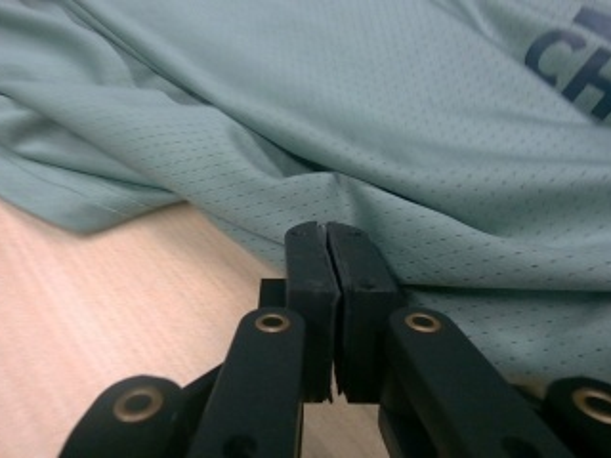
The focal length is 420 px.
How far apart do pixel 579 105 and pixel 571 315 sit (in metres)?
0.073

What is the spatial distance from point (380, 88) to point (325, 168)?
34mm

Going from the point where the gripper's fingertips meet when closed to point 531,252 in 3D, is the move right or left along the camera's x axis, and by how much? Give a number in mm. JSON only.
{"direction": "right", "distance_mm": 47}

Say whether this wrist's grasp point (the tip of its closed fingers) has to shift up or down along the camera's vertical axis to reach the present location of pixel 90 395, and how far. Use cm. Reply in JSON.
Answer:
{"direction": "down", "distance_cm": 3.7}

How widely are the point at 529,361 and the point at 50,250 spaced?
138 mm

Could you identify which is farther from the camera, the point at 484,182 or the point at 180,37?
the point at 180,37

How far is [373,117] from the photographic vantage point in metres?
0.128

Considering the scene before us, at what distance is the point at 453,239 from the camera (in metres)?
0.097

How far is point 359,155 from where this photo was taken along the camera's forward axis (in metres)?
0.117

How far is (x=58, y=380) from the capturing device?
0.112 metres

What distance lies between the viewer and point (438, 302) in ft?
0.328

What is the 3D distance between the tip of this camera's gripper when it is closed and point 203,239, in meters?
0.039

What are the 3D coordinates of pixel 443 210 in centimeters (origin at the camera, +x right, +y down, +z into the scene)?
(3.6, -0.5, 10.9)

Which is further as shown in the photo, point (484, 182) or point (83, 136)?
point (83, 136)

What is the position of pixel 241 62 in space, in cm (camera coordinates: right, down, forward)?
(-2.4, -6.2, 15.1)

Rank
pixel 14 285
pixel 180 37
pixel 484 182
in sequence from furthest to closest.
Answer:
1. pixel 180 37
2. pixel 14 285
3. pixel 484 182

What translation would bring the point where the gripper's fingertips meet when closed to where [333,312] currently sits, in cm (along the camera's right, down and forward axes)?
(0.2, 0.7, -3.6)

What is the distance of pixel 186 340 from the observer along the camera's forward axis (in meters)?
0.115

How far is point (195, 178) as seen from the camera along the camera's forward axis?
0.110m

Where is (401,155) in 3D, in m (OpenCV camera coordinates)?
(0.027, -0.021, 0.119)

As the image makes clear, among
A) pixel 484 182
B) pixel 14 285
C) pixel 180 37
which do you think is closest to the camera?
pixel 484 182

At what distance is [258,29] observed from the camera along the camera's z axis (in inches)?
6.38

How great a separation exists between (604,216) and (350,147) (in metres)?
0.064

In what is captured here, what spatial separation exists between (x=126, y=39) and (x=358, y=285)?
0.149 metres

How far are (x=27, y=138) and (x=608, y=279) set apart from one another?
0.177m

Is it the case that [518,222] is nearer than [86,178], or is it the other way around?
[518,222]

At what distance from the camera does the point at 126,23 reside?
6.51 inches
